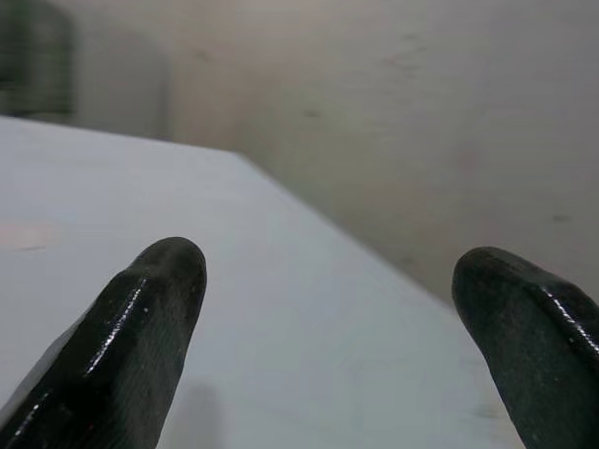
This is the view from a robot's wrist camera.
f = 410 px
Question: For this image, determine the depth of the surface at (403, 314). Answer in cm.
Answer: approx. 40.2 centimetres

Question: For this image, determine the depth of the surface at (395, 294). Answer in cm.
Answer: approx. 44.6 centimetres

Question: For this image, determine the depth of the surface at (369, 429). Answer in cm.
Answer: approx. 24.2 centimetres

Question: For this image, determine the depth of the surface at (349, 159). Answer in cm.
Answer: approx. 89.3 centimetres

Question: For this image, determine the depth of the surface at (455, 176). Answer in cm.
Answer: approx. 78.5 centimetres

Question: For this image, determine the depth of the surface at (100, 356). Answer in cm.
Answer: approx. 5.8 centimetres

